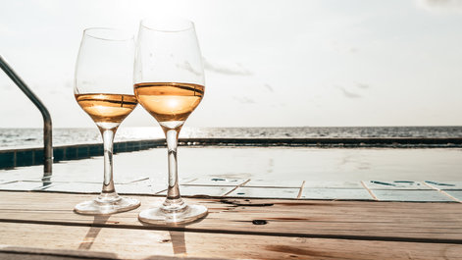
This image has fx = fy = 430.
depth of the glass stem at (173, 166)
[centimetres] Approx. 42.6 centimeters.
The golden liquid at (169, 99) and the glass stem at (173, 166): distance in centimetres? Approx. 6.9 centimeters.
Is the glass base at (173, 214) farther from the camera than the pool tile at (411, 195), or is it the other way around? The pool tile.
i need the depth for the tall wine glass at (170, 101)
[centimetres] Approx. 44.2 centimeters.
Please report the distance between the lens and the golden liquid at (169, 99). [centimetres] Approx. 44.1 centimeters.
